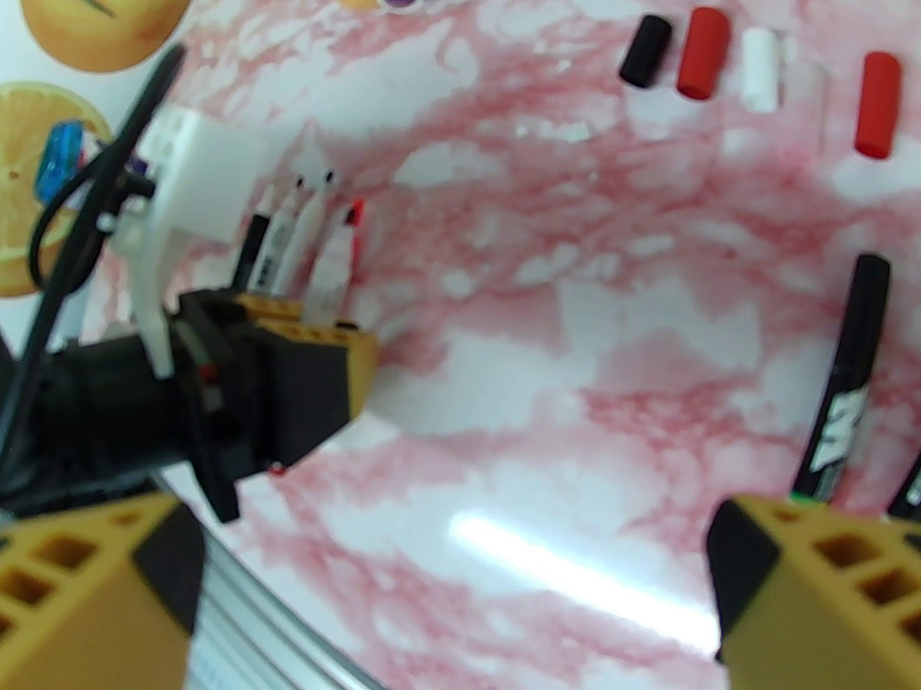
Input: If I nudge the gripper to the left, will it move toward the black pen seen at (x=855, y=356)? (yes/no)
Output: no
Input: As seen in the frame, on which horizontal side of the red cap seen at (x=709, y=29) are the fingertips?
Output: left
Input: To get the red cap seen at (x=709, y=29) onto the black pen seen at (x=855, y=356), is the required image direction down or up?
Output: down
